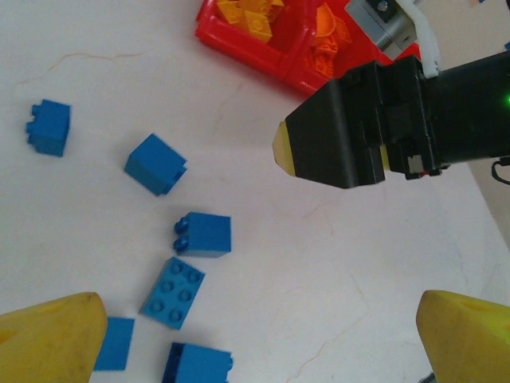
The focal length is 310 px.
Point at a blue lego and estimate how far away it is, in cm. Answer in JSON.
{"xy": [153, 163], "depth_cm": 26.0}
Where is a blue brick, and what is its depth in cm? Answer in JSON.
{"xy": [169, 302], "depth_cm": 23.8}
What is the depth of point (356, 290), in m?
0.36
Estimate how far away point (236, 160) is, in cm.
34.5
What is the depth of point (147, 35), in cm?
34.5
